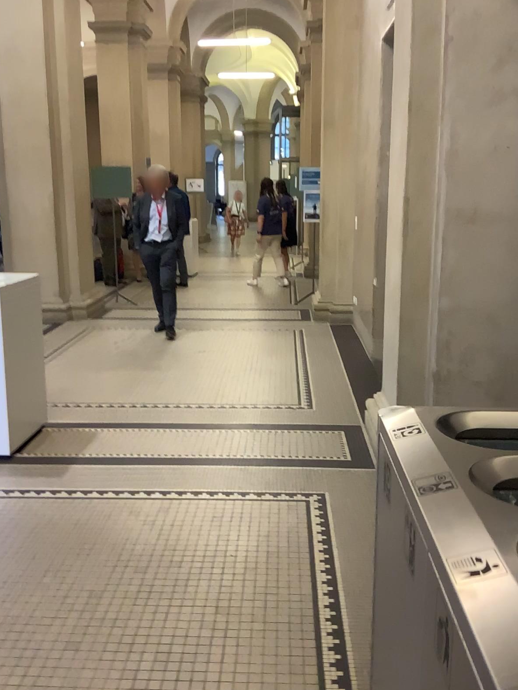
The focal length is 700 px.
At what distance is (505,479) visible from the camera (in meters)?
1.30

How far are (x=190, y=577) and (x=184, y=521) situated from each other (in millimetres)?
469

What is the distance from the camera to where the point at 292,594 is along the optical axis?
270 cm

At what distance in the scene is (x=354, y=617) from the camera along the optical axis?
92.3 inches

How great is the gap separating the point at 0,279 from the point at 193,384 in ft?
5.17

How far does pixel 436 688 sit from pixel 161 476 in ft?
9.44

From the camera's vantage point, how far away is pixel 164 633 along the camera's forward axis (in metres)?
2.45

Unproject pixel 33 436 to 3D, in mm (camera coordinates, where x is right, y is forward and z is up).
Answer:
(-1383, 4291, -561)

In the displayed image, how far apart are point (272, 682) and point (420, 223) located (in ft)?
7.86

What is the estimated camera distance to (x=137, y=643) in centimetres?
240

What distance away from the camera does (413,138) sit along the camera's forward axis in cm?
361

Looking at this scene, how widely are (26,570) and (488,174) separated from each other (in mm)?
2796

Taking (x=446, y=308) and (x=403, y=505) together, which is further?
(x=446, y=308)

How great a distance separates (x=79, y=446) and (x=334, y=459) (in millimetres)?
1530

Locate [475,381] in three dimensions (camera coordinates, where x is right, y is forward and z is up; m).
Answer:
(1.15, 3.70, -0.19)

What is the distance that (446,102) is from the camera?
3.48 m

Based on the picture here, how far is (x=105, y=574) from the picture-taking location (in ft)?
9.20

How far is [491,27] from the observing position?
10.9ft

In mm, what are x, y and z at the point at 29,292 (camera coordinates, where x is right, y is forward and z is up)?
(-1381, 4188, 317)
